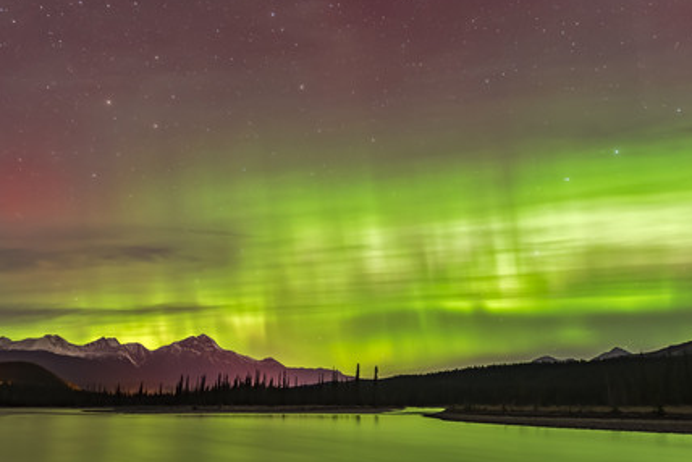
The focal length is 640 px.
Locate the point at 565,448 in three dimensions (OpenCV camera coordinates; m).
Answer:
(18.58, 18.41, 55.10)

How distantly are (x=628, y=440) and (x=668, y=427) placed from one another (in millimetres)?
17915

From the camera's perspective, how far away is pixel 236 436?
239ft

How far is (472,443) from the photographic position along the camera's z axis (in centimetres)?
6165

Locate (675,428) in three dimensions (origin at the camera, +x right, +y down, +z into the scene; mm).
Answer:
(37838, 22732, 74639)

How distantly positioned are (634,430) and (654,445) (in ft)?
69.9

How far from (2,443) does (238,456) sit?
23585 millimetres

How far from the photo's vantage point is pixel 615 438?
65519 millimetres

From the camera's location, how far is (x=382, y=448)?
2256 inches

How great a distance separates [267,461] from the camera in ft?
153

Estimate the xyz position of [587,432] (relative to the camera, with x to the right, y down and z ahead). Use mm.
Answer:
(28619, 23788, 76859)

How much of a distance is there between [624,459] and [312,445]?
2876 centimetres

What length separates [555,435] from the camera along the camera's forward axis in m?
72.6

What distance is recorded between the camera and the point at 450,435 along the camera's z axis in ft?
245

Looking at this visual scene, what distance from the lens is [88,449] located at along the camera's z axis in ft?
177

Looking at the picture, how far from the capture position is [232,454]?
166ft
